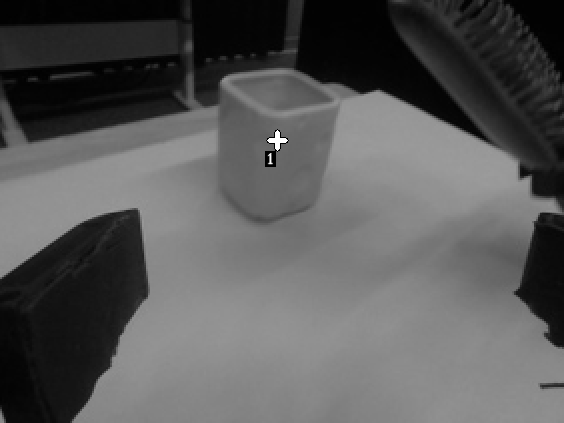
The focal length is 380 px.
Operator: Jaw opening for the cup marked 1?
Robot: 0.10 m
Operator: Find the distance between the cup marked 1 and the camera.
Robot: 0.29 m
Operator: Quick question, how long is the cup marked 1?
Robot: 0.14 m
